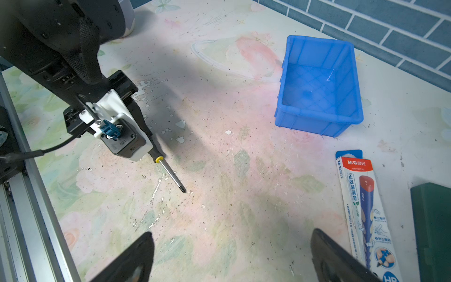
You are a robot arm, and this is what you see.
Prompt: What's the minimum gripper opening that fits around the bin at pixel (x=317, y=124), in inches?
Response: 5.4 inches

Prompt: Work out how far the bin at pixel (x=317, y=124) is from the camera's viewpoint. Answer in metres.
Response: 0.283 metres

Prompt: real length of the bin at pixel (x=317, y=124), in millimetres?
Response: 202 millimetres

